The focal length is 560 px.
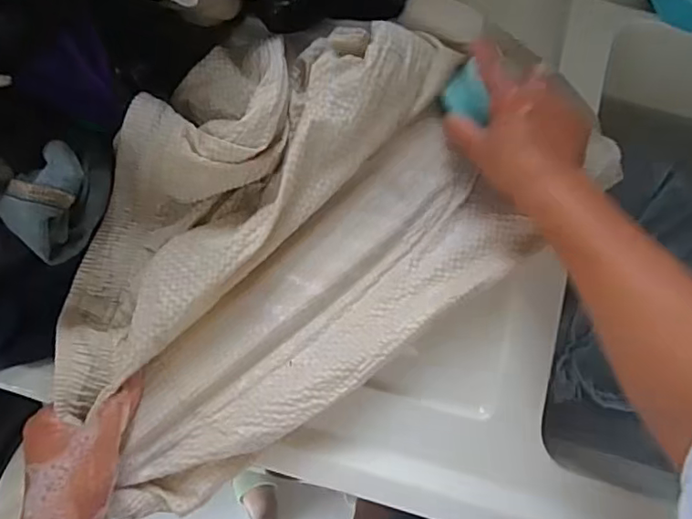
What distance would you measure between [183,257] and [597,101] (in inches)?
15.77

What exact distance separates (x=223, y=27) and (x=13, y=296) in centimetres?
29.3

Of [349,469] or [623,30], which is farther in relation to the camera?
[623,30]

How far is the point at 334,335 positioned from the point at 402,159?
16.9 cm

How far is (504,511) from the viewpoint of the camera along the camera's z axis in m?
0.473

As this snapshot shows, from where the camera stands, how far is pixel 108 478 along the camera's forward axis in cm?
36.1

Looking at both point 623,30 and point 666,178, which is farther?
point 666,178

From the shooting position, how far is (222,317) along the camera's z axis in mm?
437

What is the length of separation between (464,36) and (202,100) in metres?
0.246

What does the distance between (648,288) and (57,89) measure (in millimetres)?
418

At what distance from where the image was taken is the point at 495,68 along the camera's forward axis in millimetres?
458

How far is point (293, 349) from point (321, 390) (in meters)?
0.042

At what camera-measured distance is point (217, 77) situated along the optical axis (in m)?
0.436

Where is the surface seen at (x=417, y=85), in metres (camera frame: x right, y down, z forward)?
(0.060, -0.152, 0.483)

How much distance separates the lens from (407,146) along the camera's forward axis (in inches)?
19.77

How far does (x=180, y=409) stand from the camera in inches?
16.11

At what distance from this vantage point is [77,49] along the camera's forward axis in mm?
379

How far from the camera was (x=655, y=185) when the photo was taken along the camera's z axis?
2.101 ft

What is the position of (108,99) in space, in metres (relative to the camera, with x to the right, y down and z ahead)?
(-0.184, -0.123, 0.408)

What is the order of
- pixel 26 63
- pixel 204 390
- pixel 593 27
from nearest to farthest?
pixel 26 63 < pixel 204 390 < pixel 593 27

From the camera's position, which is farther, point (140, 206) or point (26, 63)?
point (140, 206)

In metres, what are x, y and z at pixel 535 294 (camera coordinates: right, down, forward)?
(0.154, 0.027, 0.481)

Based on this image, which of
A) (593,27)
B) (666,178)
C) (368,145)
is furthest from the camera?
(666,178)
